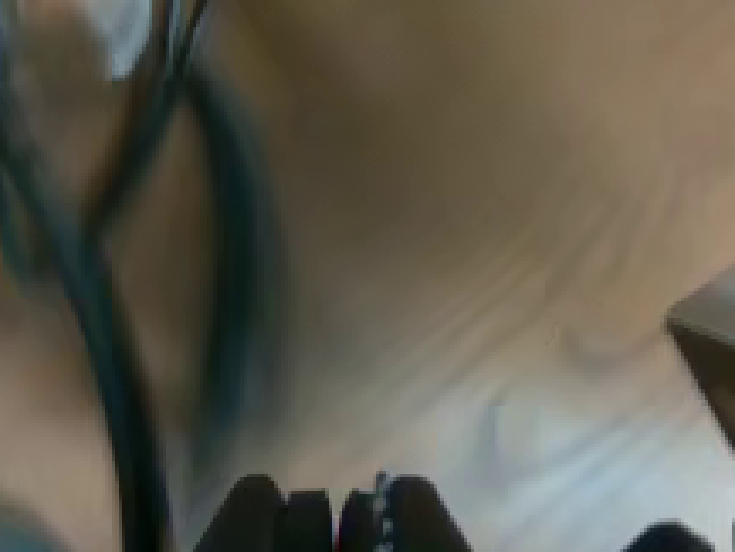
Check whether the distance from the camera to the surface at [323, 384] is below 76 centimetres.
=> yes
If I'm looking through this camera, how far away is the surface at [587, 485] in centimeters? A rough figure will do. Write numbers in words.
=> forty-nine centimetres
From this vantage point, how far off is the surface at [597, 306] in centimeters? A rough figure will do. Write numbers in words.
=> fifty centimetres
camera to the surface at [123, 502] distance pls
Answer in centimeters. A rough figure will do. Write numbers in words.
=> thirty centimetres
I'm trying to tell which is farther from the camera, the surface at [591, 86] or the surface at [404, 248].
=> the surface at [591, 86]
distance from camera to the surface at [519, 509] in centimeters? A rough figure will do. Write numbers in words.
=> forty-four centimetres
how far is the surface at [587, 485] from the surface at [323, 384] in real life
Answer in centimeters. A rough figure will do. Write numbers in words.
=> seventeen centimetres
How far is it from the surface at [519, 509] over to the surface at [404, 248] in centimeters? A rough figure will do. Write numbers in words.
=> twelve centimetres
